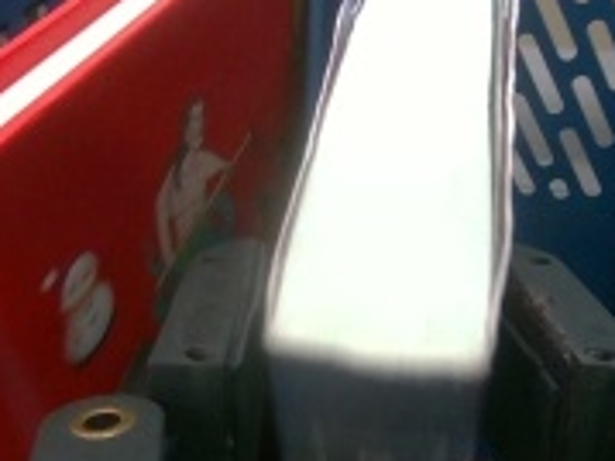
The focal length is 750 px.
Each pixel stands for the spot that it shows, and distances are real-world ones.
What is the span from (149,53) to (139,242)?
0.93 inches

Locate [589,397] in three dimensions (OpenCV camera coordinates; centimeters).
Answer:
(2.7, 1.6, 7.2)

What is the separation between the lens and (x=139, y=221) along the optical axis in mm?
91

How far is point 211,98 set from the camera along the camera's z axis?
10.6 centimetres

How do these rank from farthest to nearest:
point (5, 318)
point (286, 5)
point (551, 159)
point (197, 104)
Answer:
point (551, 159) → point (286, 5) → point (197, 104) → point (5, 318)

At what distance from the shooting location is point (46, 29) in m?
0.084

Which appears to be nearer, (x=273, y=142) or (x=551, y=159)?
(x=273, y=142)

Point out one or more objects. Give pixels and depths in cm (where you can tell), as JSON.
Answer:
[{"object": "pale thin book", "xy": [407, 180]}, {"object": "red book", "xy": [73, 180], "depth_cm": 7.8}]

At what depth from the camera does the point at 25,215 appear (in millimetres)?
71

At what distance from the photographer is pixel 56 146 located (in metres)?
0.074

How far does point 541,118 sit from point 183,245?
0.563ft

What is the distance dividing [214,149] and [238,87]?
0.037 ft

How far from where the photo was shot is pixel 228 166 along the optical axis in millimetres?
107

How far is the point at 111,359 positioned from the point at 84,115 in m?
0.026

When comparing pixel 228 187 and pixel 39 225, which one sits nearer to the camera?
pixel 39 225

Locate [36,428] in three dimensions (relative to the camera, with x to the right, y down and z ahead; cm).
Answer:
(-2.5, 1.8, 6.7)

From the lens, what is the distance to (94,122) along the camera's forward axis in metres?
0.080

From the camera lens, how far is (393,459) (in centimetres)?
5.0
